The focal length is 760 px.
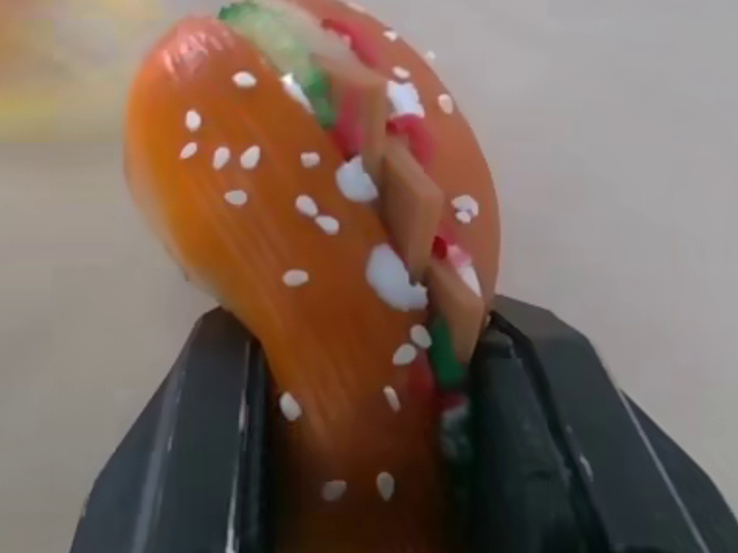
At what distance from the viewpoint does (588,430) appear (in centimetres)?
6.4

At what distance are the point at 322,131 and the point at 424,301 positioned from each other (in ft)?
0.061

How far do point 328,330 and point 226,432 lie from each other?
0.043ft

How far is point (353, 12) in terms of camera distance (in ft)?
0.290

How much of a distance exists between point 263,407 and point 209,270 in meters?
0.015

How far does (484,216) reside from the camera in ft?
0.263

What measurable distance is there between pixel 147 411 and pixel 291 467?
0.014 m

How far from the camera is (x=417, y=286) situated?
0.233 ft

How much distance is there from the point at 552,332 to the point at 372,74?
0.102 ft

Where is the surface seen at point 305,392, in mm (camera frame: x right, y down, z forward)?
(-6, 10, 68)

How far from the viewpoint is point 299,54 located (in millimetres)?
76

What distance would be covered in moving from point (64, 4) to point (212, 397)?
7.45 inches

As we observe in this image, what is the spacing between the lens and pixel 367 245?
7.0 cm

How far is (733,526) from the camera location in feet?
0.212

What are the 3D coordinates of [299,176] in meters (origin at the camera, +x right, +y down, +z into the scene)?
(-0.006, -0.009, 0.070)

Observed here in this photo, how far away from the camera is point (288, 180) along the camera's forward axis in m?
0.070

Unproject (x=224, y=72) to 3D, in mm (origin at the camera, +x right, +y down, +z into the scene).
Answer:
(-15, -21, 75)

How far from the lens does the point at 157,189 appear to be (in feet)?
0.252
